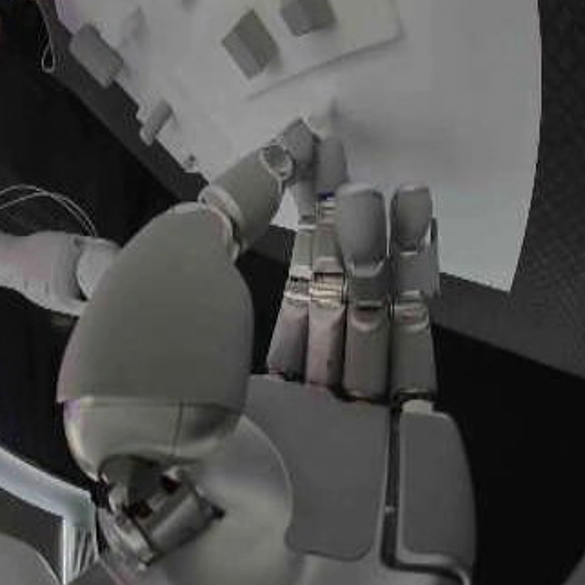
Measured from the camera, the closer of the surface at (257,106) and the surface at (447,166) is the surface at (447,166).
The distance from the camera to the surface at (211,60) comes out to 125 mm.
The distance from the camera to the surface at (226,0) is 79 mm.
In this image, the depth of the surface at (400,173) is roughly 134 mm.
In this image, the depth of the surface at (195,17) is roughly 100 mm.
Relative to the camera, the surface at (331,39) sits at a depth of 79 mm.
